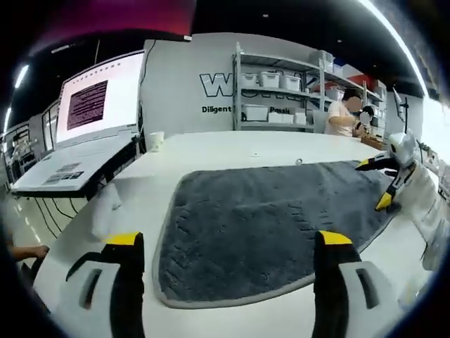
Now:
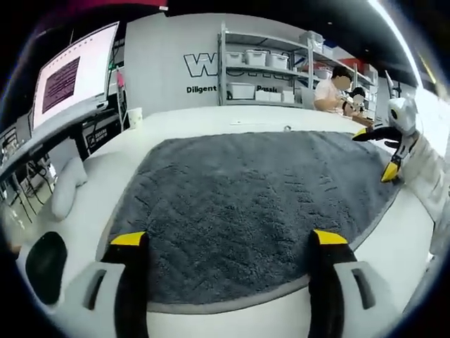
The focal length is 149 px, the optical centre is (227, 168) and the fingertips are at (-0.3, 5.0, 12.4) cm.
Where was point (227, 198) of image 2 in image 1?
[250, 227]
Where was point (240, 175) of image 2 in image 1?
[260, 208]
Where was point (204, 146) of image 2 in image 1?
[230, 181]
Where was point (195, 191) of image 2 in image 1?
[226, 222]
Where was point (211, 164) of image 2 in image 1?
[237, 198]
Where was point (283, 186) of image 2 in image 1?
[292, 217]
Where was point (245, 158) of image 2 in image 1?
[263, 193]
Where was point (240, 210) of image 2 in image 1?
[259, 236]
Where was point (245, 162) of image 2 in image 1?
[263, 196]
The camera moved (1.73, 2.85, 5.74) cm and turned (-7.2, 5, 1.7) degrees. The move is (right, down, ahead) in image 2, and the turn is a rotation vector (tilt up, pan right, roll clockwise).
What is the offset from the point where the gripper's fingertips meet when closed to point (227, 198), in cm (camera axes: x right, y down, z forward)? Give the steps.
In image 1: (250, 227)
Lens distortion: too large to triangulate
Estimated depth ~ 15.6 cm
Right of the camera = (x - centre x) * depth / focal length = (227 - 227) * 15.6 / 149 = 0.0 cm
Down from the camera = (y - centre y) * depth / focal length = (198 - 168) * 15.6 / 149 = 3.1 cm
From the fingertips = (right, down, depth) - fingertips = (0.0, 3.1, 15.6) - (-0.3, 5.0, 12.4) = (0.3, -1.9, 3.2) cm
Is that point where the fingertips would close? no
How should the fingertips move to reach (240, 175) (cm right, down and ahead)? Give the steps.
In image 1: (260, 208)
Lens distortion: too large to triangulate
Estimated depth ~ 19.4 cm
Right of the camera = (x - centre x) * depth / focal length = (240 - 227) * 19.4 / 149 = 1.7 cm
Down from the camera = (y - centre y) * depth / focal length = (175 - 168) * 19.4 / 149 = 0.9 cm
From the fingertips = (right, down, depth) - fingertips = (1.7, 0.9, 19.4) - (-0.3, 5.0, 12.4) = (2.0, -4.1, 7.0) cm
Is that point where the fingertips would close? no
